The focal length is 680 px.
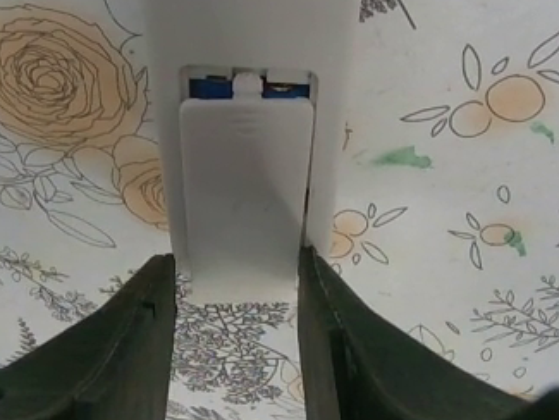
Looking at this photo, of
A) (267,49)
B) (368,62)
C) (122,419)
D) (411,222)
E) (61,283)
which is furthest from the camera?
(61,283)

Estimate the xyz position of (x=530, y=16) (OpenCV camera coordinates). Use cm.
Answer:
(4.7, -3.6, 12.6)

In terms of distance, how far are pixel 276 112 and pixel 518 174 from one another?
6.7 centimetres

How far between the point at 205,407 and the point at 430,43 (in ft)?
0.56

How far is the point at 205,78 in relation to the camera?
11.5 cm

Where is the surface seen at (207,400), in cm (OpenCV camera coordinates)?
(-2.7, 6.9, 24.8)

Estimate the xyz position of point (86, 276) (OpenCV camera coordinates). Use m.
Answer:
(-0.057, 0.019, 0.196)

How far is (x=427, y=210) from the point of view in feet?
0.55

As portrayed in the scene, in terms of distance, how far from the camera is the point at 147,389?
103 mm

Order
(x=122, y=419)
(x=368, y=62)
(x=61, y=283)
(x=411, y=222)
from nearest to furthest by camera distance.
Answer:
(x=122, y=419) → (x=368, y=62) → (x=411, y=222) → (x=61, y=283)

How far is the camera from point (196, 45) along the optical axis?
0.11m

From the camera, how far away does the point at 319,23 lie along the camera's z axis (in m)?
0.11

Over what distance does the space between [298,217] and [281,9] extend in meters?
0.05

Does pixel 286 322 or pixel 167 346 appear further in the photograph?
pixel 286 322

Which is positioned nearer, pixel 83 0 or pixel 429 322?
pixel 83 0

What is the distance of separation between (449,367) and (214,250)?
0.227 feet

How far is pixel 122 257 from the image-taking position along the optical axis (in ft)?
0.62

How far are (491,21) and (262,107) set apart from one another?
0.155 ft

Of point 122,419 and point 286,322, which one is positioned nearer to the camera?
point 122,419

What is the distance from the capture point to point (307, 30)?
108 millimetres

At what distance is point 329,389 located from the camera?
0.310 ft

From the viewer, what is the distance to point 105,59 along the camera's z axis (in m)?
0.14

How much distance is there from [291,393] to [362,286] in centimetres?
6.8
